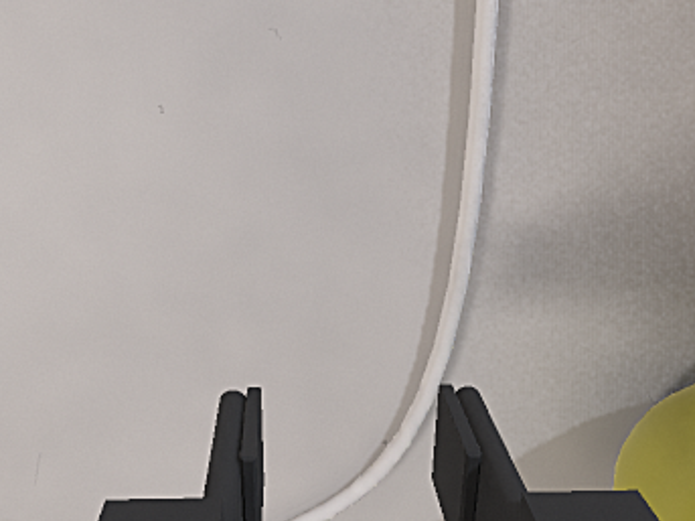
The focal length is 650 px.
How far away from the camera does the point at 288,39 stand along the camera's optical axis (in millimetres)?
150

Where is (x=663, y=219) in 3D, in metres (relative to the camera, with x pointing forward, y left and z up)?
(0.172, -0.080, 0.011)

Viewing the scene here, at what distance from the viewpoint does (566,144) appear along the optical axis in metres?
0.163

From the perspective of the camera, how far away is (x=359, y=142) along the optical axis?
0.159 metres

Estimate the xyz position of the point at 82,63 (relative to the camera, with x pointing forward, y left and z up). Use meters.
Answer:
(0.148, 0.063, 0.046)

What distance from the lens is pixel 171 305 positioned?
0.170 m

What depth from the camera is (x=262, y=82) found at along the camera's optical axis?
15.2cm

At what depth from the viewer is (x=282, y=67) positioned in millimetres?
152

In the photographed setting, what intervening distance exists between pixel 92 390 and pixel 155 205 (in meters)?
0.057

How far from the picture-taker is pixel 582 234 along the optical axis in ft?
0.563

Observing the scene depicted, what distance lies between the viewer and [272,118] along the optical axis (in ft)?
0.510

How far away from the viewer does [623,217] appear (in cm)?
17.1

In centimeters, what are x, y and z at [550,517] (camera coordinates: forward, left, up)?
(8.2, -2.4, -3.1)
